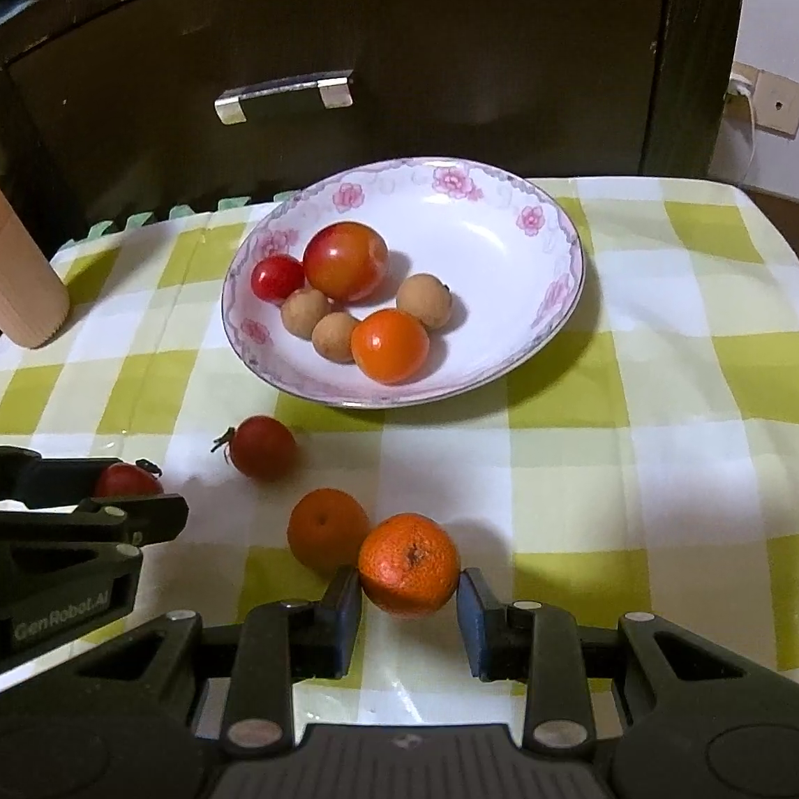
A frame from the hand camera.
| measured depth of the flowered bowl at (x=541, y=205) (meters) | 0.25 |
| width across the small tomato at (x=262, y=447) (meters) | 0.03 |
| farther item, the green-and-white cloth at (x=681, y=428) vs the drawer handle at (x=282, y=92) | drawer handle |
